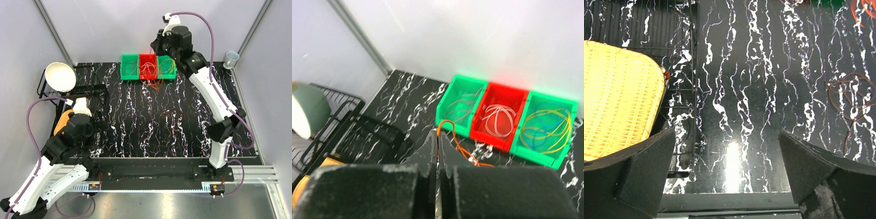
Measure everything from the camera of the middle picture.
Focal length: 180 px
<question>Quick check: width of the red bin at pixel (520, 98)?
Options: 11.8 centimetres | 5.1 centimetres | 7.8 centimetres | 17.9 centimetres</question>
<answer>11.8 centimetres</answer>
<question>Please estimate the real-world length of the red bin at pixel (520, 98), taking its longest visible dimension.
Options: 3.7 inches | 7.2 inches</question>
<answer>7.2 inches</answer>
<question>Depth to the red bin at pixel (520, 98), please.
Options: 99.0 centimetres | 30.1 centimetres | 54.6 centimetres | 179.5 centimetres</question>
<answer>54.6 centimetres</answer>
